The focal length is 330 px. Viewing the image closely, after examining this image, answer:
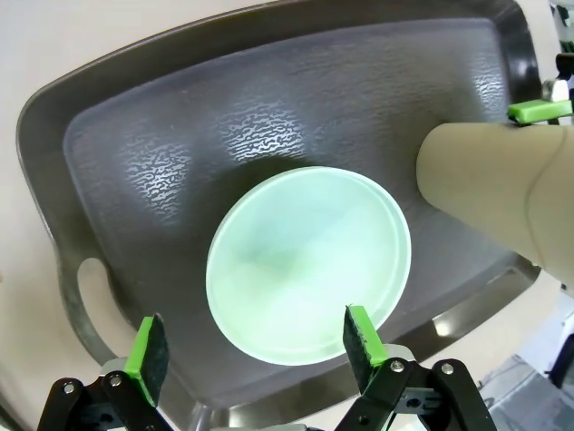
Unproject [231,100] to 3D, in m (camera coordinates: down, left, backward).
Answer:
(-0.067, 0.032, -0.182)

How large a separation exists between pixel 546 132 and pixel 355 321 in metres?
0.132

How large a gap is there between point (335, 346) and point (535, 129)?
0.167 metres

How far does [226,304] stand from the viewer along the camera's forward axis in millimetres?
166

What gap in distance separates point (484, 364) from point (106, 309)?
1.402 ft

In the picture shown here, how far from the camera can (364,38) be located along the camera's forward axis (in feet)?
0.627

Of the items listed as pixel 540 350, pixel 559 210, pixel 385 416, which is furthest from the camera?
pixel 540 350

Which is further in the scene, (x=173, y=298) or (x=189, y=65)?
(x=173, y=298)

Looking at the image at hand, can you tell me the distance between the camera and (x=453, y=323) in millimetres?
268

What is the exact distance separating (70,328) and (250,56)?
224 mm

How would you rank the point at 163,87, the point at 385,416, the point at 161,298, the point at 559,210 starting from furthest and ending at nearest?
1. the point at 161,298
2. the point at 163,87
3. the point at 559,210
4. the point at 385,416

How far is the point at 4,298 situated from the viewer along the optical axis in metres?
0.175

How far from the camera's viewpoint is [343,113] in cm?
20.1

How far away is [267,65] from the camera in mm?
181

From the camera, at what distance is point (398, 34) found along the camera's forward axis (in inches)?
7.70

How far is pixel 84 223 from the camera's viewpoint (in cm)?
17.4

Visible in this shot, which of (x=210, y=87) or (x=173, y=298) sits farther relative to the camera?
(x=173, y=298)

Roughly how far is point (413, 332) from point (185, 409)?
206mm

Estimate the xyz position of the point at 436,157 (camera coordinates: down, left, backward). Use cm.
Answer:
(-3.8, -9.8, -19.9)

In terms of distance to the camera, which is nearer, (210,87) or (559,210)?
(559,210)

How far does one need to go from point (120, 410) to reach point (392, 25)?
25.3 cm

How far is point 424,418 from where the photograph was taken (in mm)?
89

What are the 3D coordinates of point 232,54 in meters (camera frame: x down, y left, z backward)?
(-0.094, 0.031, -0.175)
